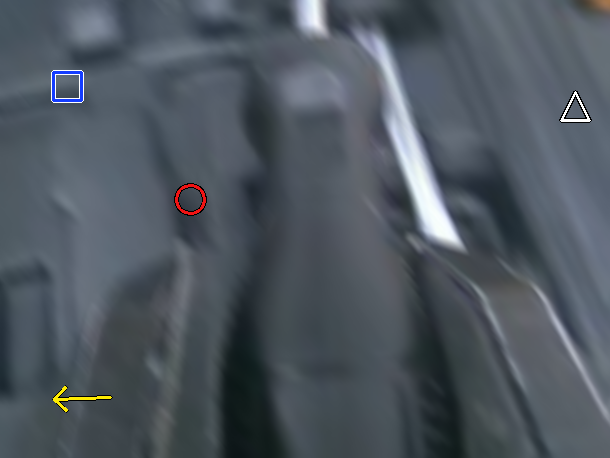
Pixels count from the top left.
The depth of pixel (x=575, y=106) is 15.6 centimetres.
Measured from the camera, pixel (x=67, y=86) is 18.6 centimetres away.
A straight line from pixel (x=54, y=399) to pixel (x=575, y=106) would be 12.8 centimetres long.
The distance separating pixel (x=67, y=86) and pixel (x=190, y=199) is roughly 5.3 centimetres.
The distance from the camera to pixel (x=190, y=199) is 16.2 centimetres.
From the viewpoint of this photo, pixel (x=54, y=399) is 6.4 centimetres away.
